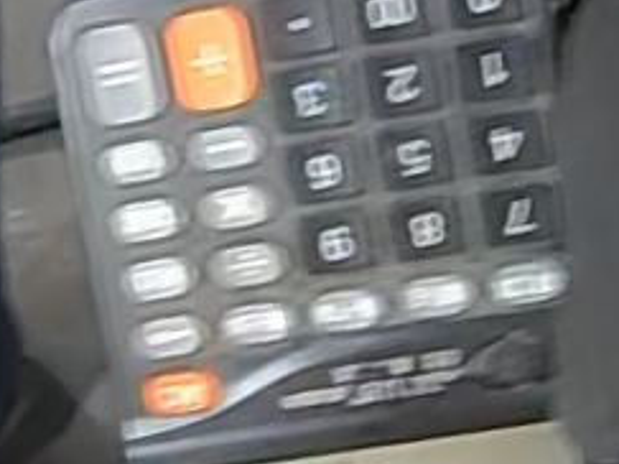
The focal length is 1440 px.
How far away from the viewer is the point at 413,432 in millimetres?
343

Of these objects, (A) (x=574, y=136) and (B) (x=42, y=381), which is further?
(B) (x=42, y=381)

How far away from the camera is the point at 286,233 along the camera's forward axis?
0.342 meters

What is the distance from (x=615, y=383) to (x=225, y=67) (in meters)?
0.115

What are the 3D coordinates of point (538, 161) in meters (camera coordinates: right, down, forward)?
(0.054, -0.017, 0.336)

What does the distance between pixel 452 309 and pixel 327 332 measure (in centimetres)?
3.0

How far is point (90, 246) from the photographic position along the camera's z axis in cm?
35.0

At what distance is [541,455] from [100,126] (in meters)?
0.129

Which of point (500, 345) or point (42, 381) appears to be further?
point (42, 381)

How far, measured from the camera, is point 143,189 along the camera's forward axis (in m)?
0.345

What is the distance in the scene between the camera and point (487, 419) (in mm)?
341

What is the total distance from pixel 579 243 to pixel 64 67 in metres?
0.127

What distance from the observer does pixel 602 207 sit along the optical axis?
32.9 cm

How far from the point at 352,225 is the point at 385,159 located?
0.017 metres

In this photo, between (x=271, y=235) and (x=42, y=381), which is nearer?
(x=271, y=235)

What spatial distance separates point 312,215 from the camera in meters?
0.340

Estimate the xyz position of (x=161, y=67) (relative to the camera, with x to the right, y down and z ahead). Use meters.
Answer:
(-0.034, -0.038, 0.340)

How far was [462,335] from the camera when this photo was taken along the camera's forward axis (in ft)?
1.114

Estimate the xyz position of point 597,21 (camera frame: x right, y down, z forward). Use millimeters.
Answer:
(67, -49, 335)

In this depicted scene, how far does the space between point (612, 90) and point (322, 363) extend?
0.308 feet

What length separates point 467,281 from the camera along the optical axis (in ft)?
1.108
